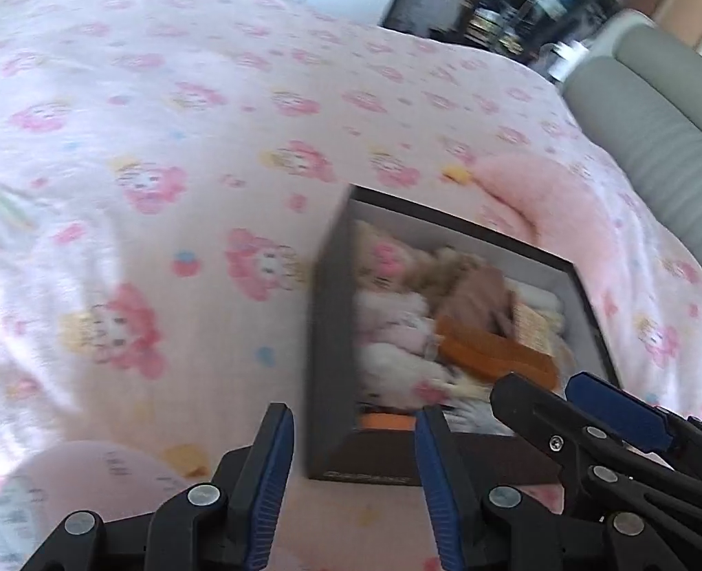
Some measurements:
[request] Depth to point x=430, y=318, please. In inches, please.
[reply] 13.7 inches
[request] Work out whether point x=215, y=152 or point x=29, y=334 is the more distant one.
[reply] Point x=215, y=152
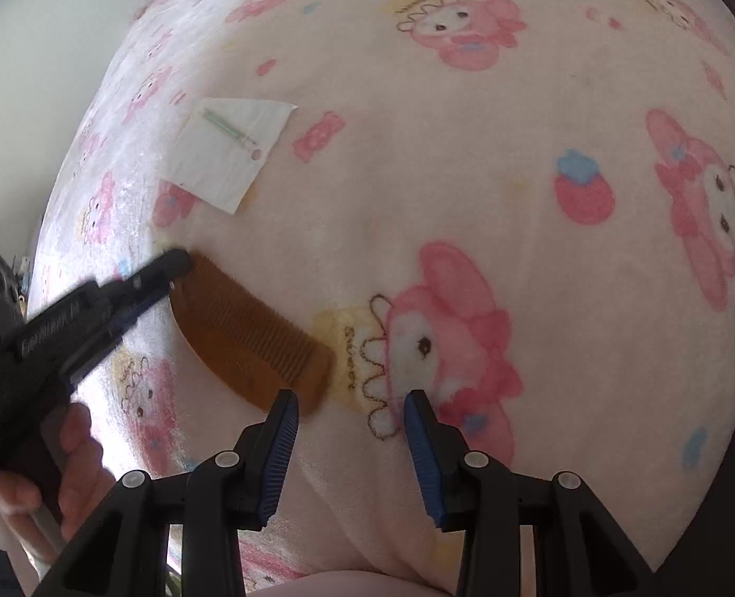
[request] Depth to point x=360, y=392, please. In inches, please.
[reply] 5.0 inches
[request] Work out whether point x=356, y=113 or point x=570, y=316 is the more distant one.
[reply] Point x=356, y=113
